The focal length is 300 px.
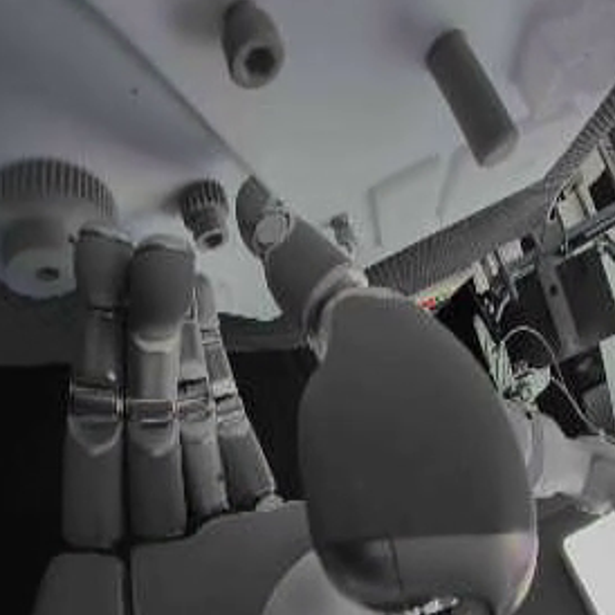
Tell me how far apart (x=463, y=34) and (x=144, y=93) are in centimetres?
10.7

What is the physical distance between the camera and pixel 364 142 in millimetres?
135

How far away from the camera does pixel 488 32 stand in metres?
0.09

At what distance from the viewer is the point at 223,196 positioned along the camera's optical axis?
130mm

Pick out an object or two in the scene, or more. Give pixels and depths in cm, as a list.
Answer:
- large toothed wheel (34,218): 7.5 cm
- small toothed wheel (207,207): 12.3 cm

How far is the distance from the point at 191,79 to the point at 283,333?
443 millimetres

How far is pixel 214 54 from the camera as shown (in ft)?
0.22

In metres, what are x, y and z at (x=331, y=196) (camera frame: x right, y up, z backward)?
(0.014, 0.053, -0.177)

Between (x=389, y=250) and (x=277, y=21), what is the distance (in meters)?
0.28

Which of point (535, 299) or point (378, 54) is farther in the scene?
point (535, 299)

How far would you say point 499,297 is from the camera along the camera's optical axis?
3.600 ft

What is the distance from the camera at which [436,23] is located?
0.08 meters

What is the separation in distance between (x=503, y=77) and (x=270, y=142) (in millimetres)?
124

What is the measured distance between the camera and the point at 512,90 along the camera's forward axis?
135 millimetres

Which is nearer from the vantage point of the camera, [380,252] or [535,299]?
[380,252]

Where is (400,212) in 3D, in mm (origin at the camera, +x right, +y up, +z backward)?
(71, 58, -222)

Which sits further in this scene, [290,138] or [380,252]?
[380,252]

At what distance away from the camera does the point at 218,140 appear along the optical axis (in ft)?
0.35
